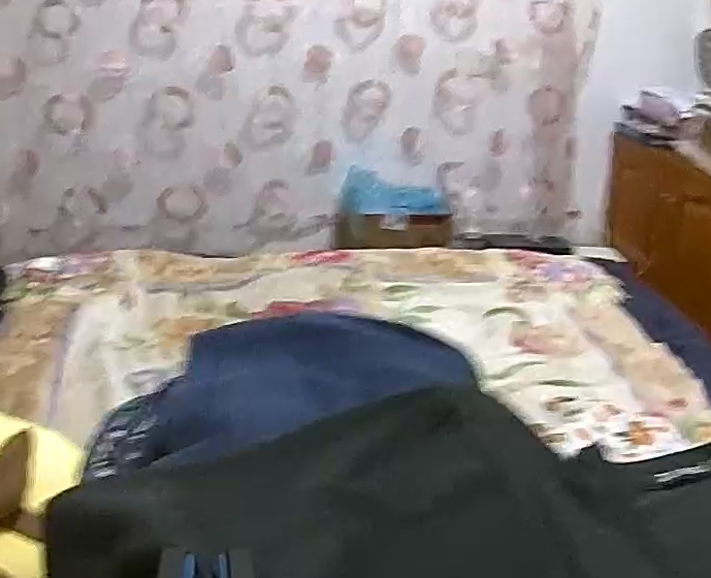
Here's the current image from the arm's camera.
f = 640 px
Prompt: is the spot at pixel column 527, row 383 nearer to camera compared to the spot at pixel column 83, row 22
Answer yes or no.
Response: yes

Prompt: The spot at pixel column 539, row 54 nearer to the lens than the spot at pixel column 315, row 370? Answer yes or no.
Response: no

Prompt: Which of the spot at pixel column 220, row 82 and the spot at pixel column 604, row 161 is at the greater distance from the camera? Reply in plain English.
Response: I'd go with the spot at pixel column 604, row 161.

